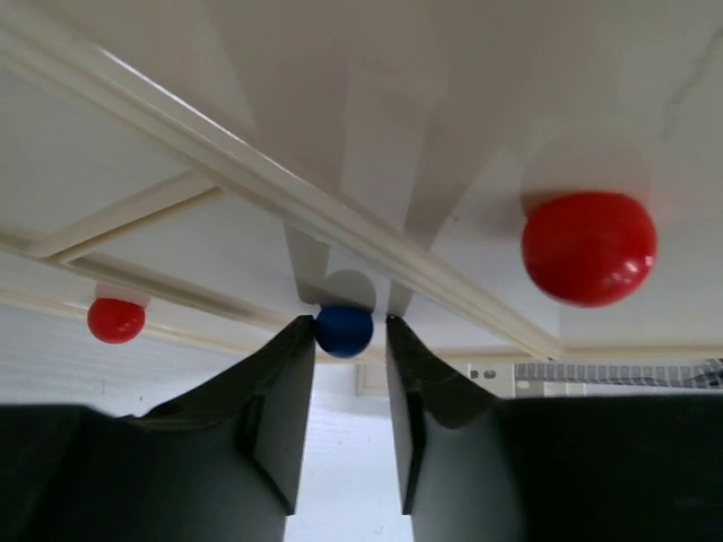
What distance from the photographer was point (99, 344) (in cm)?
19.3

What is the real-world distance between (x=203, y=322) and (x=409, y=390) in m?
0.119

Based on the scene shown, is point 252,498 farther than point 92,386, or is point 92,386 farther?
point 92,386

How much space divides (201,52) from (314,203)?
29 mm

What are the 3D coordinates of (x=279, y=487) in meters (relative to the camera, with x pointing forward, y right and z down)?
(0.089, -0.017, 0.042)

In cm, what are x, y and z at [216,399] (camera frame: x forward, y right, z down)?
(7.9, -2.7, 2.2)

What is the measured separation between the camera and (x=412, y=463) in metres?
0.066

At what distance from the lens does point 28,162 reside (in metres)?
0.068

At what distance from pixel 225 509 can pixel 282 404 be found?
0.098ft

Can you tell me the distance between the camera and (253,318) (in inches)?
6.09

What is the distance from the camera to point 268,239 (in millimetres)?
89

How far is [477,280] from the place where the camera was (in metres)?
0.104

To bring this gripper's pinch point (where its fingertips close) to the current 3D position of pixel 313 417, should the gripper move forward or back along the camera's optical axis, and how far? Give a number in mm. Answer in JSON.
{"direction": "forward", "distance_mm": 140}

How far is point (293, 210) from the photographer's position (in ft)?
0.225

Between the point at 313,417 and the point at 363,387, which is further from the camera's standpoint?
the point at 363,387

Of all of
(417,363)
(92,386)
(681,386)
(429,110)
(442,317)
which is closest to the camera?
(429,110)

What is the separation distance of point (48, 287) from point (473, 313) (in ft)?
0.459

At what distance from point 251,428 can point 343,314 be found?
0.069 m

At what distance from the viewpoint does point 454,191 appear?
0.065m

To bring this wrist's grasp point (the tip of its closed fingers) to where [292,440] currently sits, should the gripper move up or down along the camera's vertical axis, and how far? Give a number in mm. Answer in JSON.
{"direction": "down", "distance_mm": 22}

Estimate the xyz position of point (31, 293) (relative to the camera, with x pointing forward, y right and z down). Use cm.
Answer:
(15.8, -12.1, 0.6)

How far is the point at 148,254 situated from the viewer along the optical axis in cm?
10.4

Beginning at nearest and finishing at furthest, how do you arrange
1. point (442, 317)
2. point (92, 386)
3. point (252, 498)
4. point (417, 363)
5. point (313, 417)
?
point (252, 498)
point (417, 363)
point (442, 317)
point (92, 386)
point (313, 417)

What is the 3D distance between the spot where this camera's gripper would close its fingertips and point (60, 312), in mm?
119

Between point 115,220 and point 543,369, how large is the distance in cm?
35.8

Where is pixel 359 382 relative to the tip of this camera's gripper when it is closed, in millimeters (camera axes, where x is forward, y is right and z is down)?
(179, 2, 62)
